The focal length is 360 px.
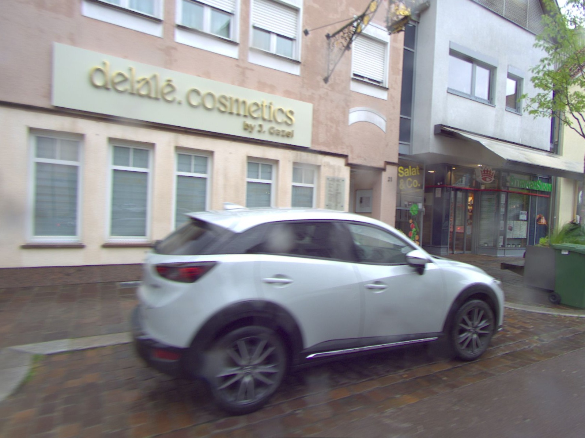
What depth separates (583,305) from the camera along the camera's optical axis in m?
5.99

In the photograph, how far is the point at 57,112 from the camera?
633cm

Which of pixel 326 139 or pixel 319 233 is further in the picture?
pixel 326 139

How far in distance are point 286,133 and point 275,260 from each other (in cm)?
592

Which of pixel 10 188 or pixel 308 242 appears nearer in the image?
pixel 308 242

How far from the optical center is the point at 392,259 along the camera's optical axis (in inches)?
133

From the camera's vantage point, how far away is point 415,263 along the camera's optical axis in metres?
3.49

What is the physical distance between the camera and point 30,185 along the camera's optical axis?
6.37 meters

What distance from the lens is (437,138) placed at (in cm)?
1003

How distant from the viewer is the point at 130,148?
7102mm

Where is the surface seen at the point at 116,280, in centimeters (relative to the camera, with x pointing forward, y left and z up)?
(679, 318, -108)

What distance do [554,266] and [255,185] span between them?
6165 mm

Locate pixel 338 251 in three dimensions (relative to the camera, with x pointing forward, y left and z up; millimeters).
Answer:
(3125, -406, -274)

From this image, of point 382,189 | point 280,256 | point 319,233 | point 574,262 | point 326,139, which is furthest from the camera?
point 382,189

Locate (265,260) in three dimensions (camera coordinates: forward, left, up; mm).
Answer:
(2821, 209, -309)

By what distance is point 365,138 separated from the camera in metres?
9.49

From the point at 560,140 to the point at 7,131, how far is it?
16519mm

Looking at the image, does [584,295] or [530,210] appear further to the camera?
[530,210]

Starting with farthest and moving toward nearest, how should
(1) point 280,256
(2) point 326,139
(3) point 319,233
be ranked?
(2) point 326,139 → (3) point 319,233 → (1) point 280,256

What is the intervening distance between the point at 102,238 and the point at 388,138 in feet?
23.9

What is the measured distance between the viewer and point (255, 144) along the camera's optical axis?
802cm

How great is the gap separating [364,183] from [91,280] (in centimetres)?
716

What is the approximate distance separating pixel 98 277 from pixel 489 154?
1117 cm
